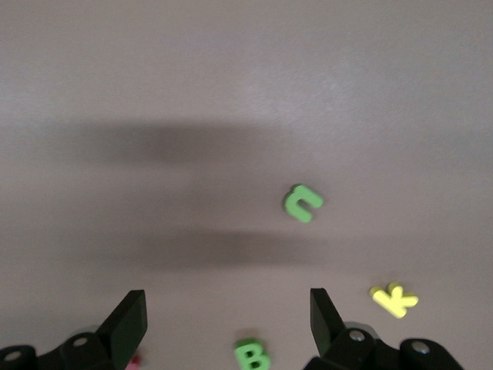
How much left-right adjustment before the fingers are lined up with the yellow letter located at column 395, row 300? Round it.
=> 5 in to the right
